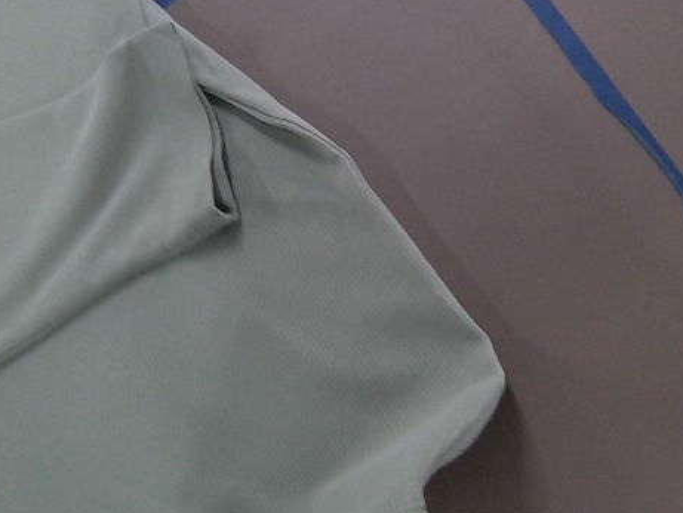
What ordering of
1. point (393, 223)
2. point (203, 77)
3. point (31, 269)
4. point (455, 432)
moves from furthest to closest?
point (31, 269)
point (203, 77)
point (393, 223)
point (455, 432)

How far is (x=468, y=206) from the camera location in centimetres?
32.6

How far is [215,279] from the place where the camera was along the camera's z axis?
14.27 inches

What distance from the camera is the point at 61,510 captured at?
0.38m

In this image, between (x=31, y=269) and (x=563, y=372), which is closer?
(x=563, y=372)

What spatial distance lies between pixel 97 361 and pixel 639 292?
11.02 inches

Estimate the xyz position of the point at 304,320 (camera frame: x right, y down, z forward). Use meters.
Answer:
(-0.018, 0.032, 0.345)

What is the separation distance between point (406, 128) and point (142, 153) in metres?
0.15

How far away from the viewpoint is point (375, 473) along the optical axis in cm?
32.1

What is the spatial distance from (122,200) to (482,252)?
0.20 metres

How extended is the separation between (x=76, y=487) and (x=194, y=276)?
13.1cm

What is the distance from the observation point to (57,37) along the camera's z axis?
40.4 cm

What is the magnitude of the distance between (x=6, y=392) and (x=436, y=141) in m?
0.28

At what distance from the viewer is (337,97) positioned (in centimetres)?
35.1

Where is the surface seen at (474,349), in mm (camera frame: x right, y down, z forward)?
(62, 43, 320)

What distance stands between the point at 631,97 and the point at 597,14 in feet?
0.14

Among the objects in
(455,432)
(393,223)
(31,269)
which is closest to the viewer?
(455,432)

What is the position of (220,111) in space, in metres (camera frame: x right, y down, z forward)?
(-0.066, -0.078, 0.369)

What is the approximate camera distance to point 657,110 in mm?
303

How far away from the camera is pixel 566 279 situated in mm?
310

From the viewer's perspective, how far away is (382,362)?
33.1 cm

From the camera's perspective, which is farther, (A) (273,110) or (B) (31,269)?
(B) (31,269)
